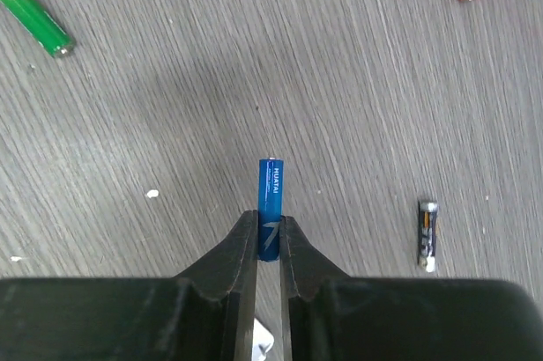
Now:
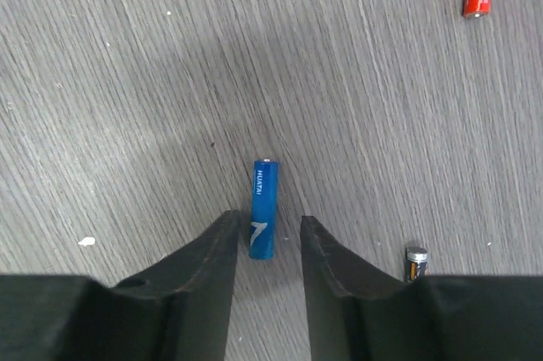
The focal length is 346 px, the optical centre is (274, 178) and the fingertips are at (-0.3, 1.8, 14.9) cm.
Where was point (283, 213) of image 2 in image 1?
[316, 169]
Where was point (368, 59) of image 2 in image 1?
[383, 36]
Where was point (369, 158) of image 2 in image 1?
[386, 121]
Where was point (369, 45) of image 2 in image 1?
[383, 24]
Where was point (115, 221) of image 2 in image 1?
[175, 175]
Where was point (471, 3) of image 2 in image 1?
out of view
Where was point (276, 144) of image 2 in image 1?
[309, 108]
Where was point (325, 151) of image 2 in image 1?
[350, 115]
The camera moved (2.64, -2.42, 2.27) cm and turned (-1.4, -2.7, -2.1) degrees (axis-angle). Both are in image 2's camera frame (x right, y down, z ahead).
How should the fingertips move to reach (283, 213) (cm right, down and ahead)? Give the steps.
Match in image 1: (316, 169)
Lens distortion: small
With the camera's turn undone = (316, 169) rotated by (1.4, 2.7, 2.1) degrees = (333, 162)
Parallax in y = 162 - 213 = -51 px
Pixels from centre = 162 - 178 = -16 px
Depth = (focal length * move down - pixels from centre * move ahead) / parallax = (346 * (-2.42) - (-16) * 2.27) / (-51) = (-837.32 - (-36.32)) / (-51) = -801 / (-51) = 15.7 cm
Right of the camera = (x - centre x) * depth / focal length = (283 - 274) * 15.7 / 346 = 0.4 cm
Down from the camera = (y - centre y) * depth / focal length = (213 - 178) * 15.7 / 346 = 1.6 cm
Offset = (right, down, depth) - fingertips = (0.4, 1.6, 15.7) - (-0.3, 1.8, 14.9) = (0.7, -0.2, 0.8) cm
Between the fingers? maybe
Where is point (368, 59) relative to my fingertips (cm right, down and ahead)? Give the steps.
Match in image 1: (383, 36)
Lens distortion: small
With the camera's turn undone = (383, 36) rotated by (1.4, 2.7, 2.1) degrees = (408, 28)
Parallax in x = 408 - 368 = 40 px
Pixels from centre = 408 - 274 = 134 px
Depth = (focal length * move right - pixels from centre * move ahead) / parallax = (346 * 2.64 - 134 * 2.27) / 40 = (913.44 - 304.18) / 40 = 609.26 / 40 = 15.2 cm
Right of the camera = (x - centre x) * depth / focal length = (368 - 274) * 15.2 / 346 = 4.1 cm
Down from the camera = (y - centre y) * depth / focal length = (59 - 178) * 15.2 / 346 = -5.2 cm
Offset = (right, down, depth) - fingertips = (4.1, -5.2, 15.2) - (-0.3, 1.8, 14.9) = (4.4, -7.0, 0.3) cm
Between the fingers? no
